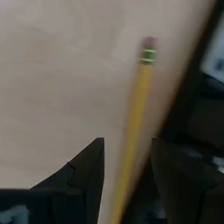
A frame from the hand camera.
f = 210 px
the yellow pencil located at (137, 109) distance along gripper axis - 6.3 centimeters
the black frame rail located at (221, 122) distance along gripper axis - 4.2 centimeters
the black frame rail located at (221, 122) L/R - right
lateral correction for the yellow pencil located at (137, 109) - right
